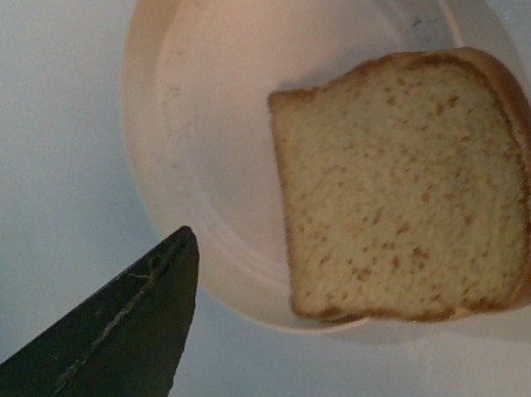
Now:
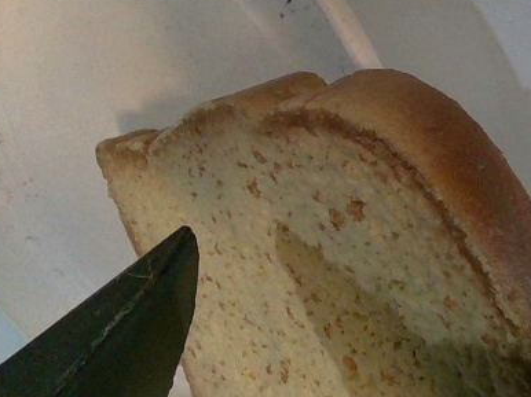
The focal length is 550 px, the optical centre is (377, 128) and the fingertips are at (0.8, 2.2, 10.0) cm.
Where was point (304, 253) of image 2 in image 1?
[414, 133]
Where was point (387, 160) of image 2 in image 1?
[474, 73]
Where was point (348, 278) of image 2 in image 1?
[437, 142]
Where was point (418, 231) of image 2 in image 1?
[482, 106]
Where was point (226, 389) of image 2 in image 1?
[323, 247]
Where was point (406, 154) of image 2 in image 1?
[483, 71]
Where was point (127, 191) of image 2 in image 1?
[287, 119]
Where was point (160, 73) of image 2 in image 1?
[318, 57]
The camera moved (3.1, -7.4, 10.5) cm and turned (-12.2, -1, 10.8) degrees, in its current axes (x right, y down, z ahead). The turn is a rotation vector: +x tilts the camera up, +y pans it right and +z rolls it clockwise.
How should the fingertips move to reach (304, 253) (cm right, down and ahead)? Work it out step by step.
Match in image 1: (414, 133)
Lens distortion: small
Without the rotation = (414, 133) rotated by (12.2, 1, -10.8) degrees = (414, 7)
Shift in y = 7 - 253 = -246 px
Pixels from centre = 7 - 128 = -121 px
Depth = (focal length × move down - pixels from centre × move ahead) / shift = (550 × (-7.4) - (-121) × 10.5) / (-246) = (-4070 - (-1270.5)) / (-246) = -2799.5 / (-246) = 11.4 cm
Right of the camera = (x - centre x) × depth / focal length = (304 - 377) × 11.4 / 550 = -1.5 cm
Down from the camera = (y - centre y) × depth / focal length = (253 - 128) × 11.4 / 550 = 2.6 cm
Offset = (right, down, depth) - fingertips = (-1.5, 2.6, 11.4) - (0.8, 2.2, 10.0) = (-2.3, 0.4, 1.4) cm
Would the fingertips close on that exact spot? maybe
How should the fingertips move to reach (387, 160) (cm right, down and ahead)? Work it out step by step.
Match in image 1: (474, 73)
Lens distortion: small
Without the rotation = (474, 73) rotated by (12.2, 1, -10.8) degrees = (465, -69)
Shift in y = -69 - 160 = -229 px
Pixels from centre = -69 - 128 = -197 px
Depth = (focal length × move down - pixels from centre × move ahead) / shift = (550 × (-7.4) - (-197) × 10.5) / (-229) = (-4070 - (-2068.5)) / (-229) = -2001.5 / (-229) = 8.7 cm
Right of the camera = (x - centre x) × depth / focal length = (387 - 377) × 8.7 / 550 = 0.2 cm
Down from the camera = (y - centre y) × depth / focal length = (160 - 128) × 8.7 / 550 = 0.5 cm
Offset = (right, down, depth) - fingertips = (0.2, 0.5, 8.7) - (0.8, 2.2, 10.0) = (-0.6, -1.7, -1.3) cm
Would the fingertips close on that exact spot? no
